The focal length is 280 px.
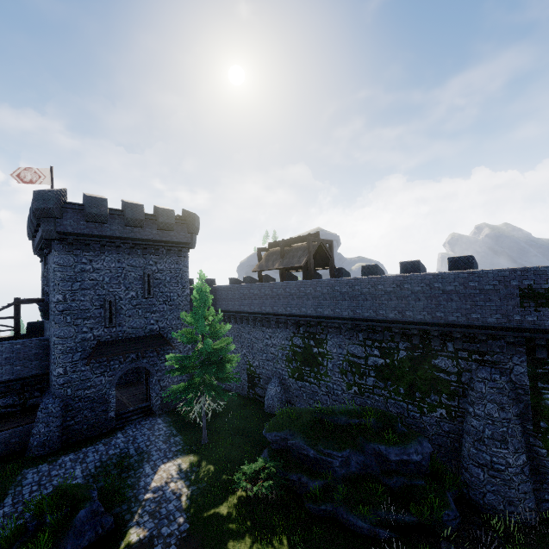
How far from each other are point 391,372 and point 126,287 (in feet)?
65.7

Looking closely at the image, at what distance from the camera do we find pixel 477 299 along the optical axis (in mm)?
12817

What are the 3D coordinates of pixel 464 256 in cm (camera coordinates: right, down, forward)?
(1157, -109, 1681)

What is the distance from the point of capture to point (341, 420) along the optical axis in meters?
14.1

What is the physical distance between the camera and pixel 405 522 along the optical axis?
35.4 feet

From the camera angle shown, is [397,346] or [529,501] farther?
[397,346]

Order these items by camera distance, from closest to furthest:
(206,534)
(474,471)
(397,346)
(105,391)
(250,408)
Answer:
1. (206,534)
2. (474,471)
3. (397,346)
4. (105,391)
5. (250,408)

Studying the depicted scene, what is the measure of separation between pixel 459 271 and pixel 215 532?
51.0 ft

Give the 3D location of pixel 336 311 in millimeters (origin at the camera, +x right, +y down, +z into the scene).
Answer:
(4144, 2489, 18393)

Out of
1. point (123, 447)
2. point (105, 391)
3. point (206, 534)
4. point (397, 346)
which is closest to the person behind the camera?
point (206, 534)

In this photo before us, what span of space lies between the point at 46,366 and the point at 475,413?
27405mm

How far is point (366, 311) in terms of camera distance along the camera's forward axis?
663 inches

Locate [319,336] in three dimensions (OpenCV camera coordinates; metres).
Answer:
(3.26, 4.53, 20.03)

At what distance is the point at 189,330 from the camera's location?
18.3 m

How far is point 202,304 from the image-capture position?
1674 cm

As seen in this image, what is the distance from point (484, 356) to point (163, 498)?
16536 mm

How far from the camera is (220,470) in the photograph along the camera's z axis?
14.7 metres

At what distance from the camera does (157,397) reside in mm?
22711

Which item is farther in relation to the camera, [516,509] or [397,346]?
[397,346]

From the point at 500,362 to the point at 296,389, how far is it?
13413mm

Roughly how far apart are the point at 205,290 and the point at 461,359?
47.9ft

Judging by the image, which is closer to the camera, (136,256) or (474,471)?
(474,471)

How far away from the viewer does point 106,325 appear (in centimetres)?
2062
